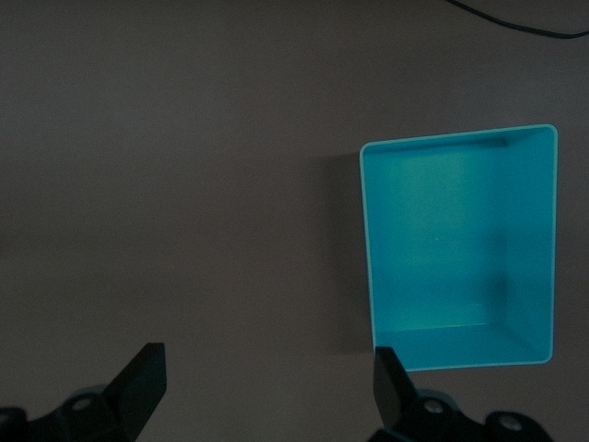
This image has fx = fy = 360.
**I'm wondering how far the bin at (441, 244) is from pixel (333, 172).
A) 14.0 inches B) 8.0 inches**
B

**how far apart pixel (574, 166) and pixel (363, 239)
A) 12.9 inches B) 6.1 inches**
A

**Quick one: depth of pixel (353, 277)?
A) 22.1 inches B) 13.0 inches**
A

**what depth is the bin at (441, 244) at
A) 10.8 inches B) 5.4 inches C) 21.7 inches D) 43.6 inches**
C

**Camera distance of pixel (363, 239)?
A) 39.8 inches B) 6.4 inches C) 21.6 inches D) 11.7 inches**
C

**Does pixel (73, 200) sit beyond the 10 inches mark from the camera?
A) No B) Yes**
B

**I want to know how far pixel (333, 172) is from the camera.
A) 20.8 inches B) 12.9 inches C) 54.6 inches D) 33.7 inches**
A

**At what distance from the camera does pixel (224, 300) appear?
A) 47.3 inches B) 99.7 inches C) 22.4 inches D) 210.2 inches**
C

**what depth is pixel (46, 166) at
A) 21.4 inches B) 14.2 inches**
A

